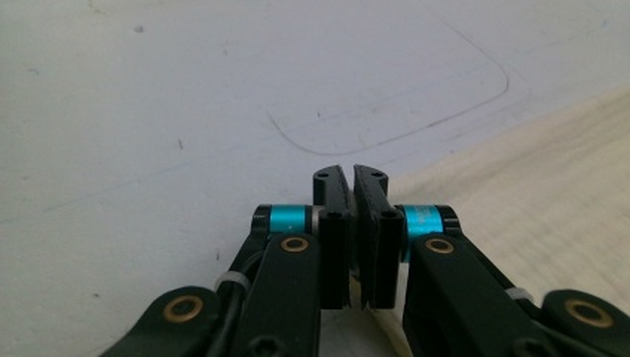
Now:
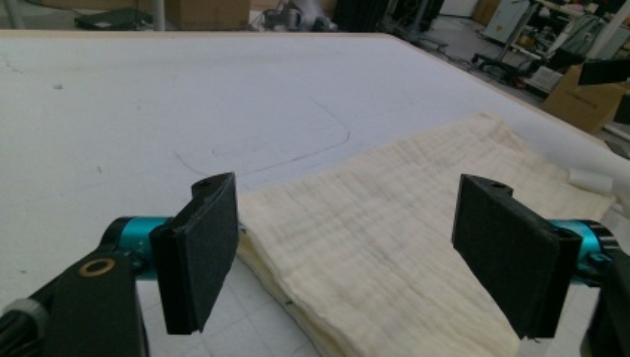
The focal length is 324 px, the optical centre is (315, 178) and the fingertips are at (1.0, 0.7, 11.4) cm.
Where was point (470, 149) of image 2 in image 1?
out of view
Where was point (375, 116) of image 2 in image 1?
[547, 51]
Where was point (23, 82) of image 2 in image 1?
[104, 26]
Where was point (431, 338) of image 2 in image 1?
out of view
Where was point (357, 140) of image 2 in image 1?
[522, 90]
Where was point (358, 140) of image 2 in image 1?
[524, 90]
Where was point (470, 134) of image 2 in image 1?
out of view
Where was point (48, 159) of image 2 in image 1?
[125, 131]
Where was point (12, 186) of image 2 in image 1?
[89, 169]
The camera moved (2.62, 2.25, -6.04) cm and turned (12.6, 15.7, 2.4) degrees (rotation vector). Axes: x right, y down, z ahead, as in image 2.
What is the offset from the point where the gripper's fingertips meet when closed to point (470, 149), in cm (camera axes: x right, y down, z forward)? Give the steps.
In image 1: out of view, so can't triangulate
Depth ≈ 30.0 cm
Right of the camera = (x − centre x) × depth / focal length = (470 − 315) × 30.0 / 324 = 14.4 cm
Down from the camera = (y − centre y) × depth / focal length = (149 − 178) × 30.0 / 324 = -2.7 cm
Offset = (right, down, depth) − fingertips = (14.4, -2.7, 30.0) − (1.0, 0.7, 11.4) = (13.4, -3.4, 18.6) cm
If I closed now, would that point be between the fingertips? no
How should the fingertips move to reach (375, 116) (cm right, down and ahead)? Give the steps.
In image 1: (547, 51)
Lens distortion: small
Without the rotation = (547, 51) rotated by (-12.6, -15.7, -2.4) degrees = (421, 133)
Shift in x = 421 − 375 = 46 px
Pixels from centre = 421 − 315 = 106 px
Depth = (focal length × move right − pixels from centre × move ahead) / shift = (324 × 2.62 − 106 × (-6.04)) / 46 = (848.88 − (-640.24)) / 46 = 1489.12 / 46 = 32.4 cm
Right of the camera = (x − centre x) × depth / focal length = (375 − 315) × 32.4 / 324 = 6.0 cm
Down from the camera = (y − centre y) × depth / focal length = (116 − 178) × 32.4 / 324 = -6.2 cm
Offset = (right, down, depth) − fingertips = (6.0, -6.2, 32.4) − (1.0, 0.7, 11.4) = (5.0, -6.9, 21.0) cm
If I closed now, would that point be between the fingertips? no
